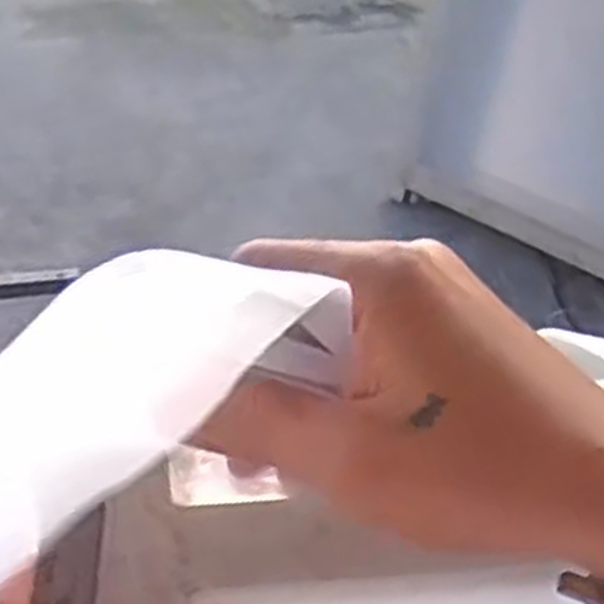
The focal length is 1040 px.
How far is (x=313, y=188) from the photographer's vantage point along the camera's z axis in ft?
5.774

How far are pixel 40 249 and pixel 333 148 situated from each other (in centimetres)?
50.5

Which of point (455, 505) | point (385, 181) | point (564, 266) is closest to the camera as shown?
point (455, 505)

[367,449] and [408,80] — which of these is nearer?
[367,449]

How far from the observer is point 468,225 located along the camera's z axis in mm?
1677

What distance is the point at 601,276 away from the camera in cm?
151.9

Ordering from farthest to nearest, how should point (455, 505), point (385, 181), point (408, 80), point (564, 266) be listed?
point (408, 80) > point (385, 181) > point (564, 266) > point (455, 505)

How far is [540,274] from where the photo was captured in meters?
1.528

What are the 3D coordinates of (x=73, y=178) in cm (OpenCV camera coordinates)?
(-36.8, -20.1, 179.2)

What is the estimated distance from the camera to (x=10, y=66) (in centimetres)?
217.1

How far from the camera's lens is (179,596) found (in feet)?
1.124

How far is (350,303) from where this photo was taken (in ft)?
0.874

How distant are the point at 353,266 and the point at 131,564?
12.6 centimetres

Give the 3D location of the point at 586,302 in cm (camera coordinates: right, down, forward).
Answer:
(41.3, -0.1, 148.0)

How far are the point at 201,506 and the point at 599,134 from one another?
4.351ft

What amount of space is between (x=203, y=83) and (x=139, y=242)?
0.526 metres

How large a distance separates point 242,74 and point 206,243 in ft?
1.873

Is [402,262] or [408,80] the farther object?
[408,80]

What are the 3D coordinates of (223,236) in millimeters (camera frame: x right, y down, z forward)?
(-120, -103, 1701)

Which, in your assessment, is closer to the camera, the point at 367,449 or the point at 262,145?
the point at 367,449

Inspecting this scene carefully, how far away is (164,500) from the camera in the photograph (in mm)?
320

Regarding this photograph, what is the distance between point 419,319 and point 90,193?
1548mm

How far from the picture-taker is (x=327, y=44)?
2.270m
